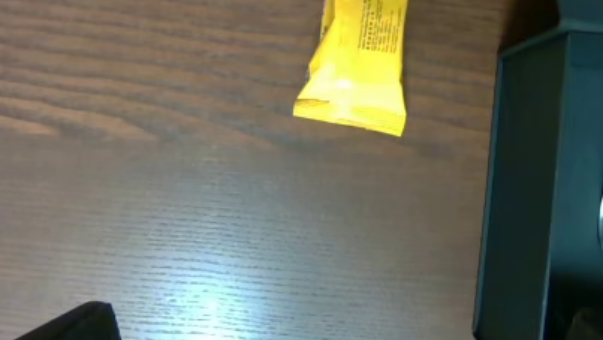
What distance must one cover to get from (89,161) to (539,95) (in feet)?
0.861

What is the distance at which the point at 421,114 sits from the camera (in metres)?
0.297

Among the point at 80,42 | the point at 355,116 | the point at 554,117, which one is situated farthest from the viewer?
the point at 80,42

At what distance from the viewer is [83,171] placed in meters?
0.309

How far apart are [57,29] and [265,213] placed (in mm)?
168

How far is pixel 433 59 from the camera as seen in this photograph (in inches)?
11.56

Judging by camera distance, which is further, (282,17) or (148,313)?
(148,313)

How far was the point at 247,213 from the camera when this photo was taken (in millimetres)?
308

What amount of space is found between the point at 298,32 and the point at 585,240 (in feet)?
0.737

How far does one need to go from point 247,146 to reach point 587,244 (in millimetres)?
225

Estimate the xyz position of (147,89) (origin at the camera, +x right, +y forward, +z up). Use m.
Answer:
(-0.093, 0.303, 0.050)

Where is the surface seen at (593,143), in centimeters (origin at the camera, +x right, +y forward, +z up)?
(18.4, 29.2, 1.7)

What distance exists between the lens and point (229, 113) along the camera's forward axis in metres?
0.302

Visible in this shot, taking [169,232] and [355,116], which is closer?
[355,116]

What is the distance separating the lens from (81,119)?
30.6 cm

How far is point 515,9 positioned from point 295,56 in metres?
0.139

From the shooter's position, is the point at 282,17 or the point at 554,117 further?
the point at 282,17

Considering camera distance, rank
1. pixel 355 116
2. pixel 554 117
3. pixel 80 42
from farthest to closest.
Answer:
pixel 80 42, pixel 355 116, pixel 554 117

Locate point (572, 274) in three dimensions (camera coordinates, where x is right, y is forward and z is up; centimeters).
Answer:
(17.4, 30.1, -6.7)

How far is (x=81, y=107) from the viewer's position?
0.306 m

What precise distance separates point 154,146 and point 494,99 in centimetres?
21.1

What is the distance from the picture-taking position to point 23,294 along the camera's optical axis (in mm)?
318

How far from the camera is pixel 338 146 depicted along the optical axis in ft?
0.988
